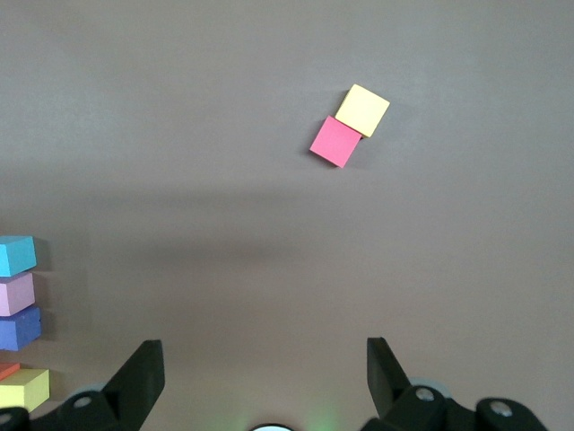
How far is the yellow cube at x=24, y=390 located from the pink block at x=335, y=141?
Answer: 28.9 in
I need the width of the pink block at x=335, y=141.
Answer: 2.4 in
